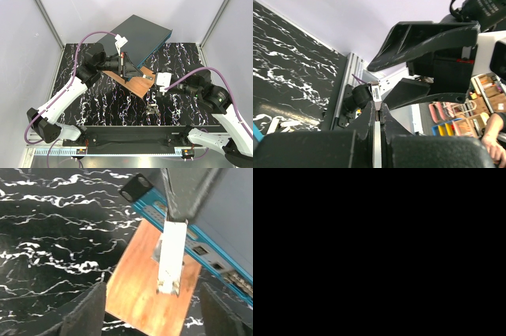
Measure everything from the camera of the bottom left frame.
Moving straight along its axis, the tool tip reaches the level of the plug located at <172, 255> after 0.012 m.
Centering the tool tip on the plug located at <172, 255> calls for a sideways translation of 0.012 m to the right.
